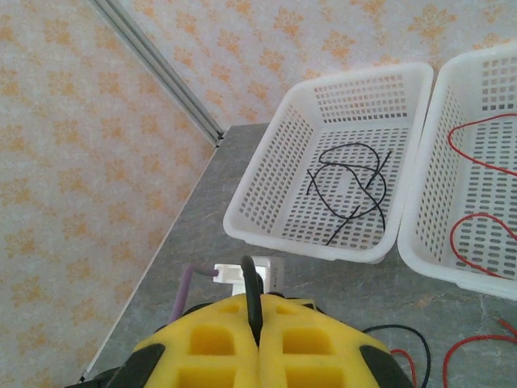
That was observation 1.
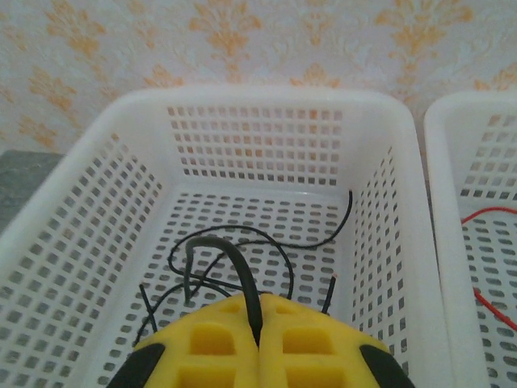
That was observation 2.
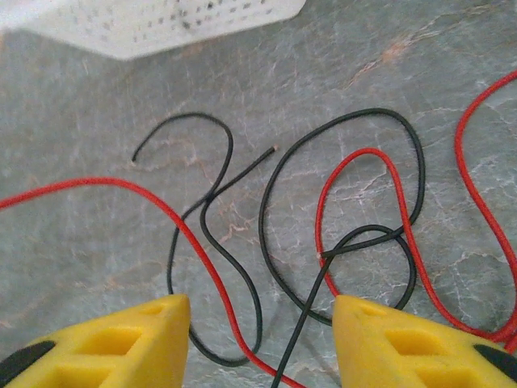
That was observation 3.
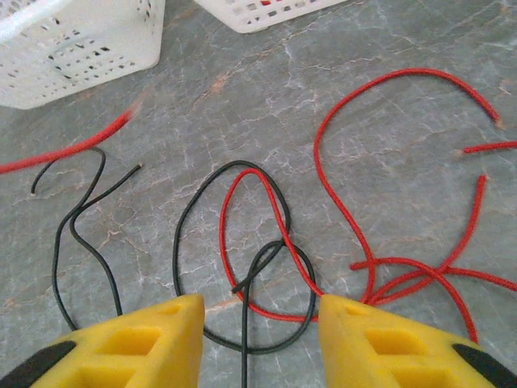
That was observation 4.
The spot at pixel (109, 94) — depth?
Estimated at 0.311m.
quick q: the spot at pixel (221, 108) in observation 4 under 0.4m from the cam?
Yes.
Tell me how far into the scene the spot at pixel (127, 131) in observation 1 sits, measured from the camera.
Its depth is about 0.720m.
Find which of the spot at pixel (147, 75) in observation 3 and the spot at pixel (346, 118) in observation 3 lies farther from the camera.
The spot at pixel (147, 75) in observation 3 is the farther one.
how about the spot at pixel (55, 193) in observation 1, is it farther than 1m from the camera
No.
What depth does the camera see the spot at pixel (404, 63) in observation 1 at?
The depth is 0.511m.
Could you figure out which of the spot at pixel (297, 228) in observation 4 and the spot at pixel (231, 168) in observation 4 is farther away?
The spot at pixel (231, 168) in observation 4, it's more distant.
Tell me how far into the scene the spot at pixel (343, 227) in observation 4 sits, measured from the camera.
Roughly 0.188m from the viewpoint.
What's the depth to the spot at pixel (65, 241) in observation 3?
It's about 0.298m away.
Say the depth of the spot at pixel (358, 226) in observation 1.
It's 0.492m away.
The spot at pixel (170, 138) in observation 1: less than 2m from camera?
Yes.
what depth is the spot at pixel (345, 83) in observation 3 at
The spot at pixel (345, 83) in observation 3 sits about 0.200m away.
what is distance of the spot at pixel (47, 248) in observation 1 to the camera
The spot at pixel (47, 248) in observation 1 sits about 0.609m away.
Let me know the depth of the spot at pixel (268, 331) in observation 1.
Estimated at 0.069m.
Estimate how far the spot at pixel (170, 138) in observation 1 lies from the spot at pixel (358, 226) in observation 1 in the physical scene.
approx 0.534m
